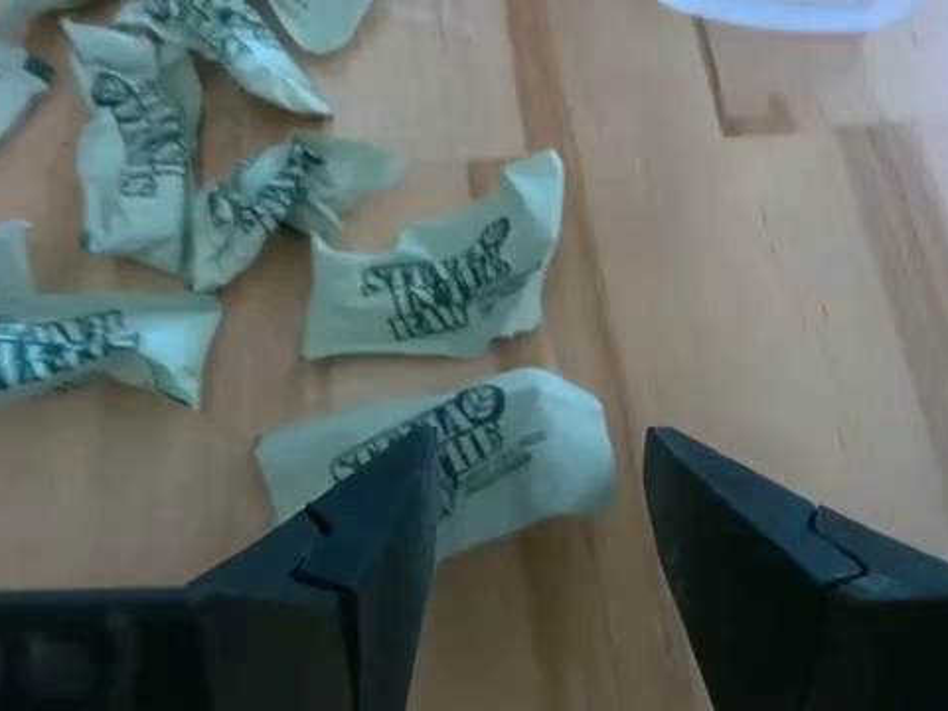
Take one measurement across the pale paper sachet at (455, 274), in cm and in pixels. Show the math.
True span ≈ 5.0 cm
Opposite edges: (307, 331), (560, 235)
Span in pixels = √((560 − 307)² + (331 − 235)²) = 271 px
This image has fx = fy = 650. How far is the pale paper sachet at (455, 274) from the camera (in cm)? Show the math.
Distance = focal length × true span ÷ span in pixels = 650 × 5.0 ÷ 271 = 12.0 cm
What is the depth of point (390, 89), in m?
0.143
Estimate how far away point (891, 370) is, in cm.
12.4
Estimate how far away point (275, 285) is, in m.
0.128
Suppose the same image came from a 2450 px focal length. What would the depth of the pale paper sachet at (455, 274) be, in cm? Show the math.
Distance = focal length × true span ÷ span in pixels = 2450 × 5.0 ÷ 271 = 45.2 cm
